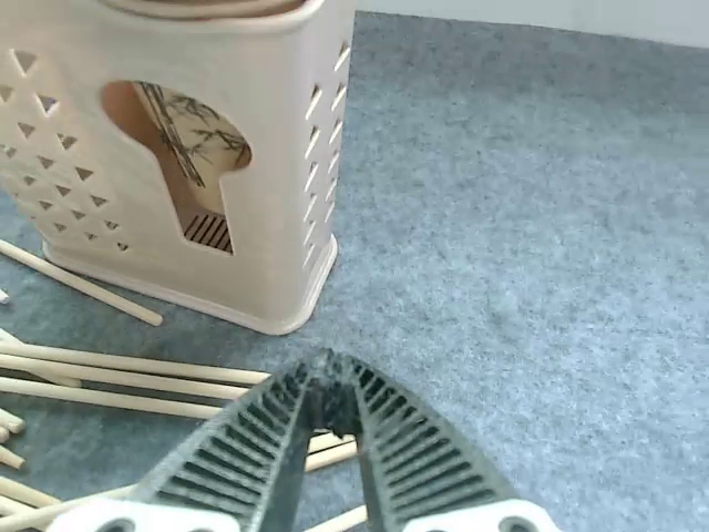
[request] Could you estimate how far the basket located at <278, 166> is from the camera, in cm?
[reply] Somewhere near 15.6 centimeters.
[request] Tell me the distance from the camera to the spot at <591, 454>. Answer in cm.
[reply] About 22.4 centimeters.
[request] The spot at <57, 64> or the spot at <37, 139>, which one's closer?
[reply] The spot at <57, 64>, by the look of it.
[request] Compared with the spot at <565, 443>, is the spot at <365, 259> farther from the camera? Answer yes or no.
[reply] Yes
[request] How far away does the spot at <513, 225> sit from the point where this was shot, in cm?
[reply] I'd say 30.1 centimeters.
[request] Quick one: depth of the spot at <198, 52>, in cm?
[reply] I'd estimate 12.5 centimeters.
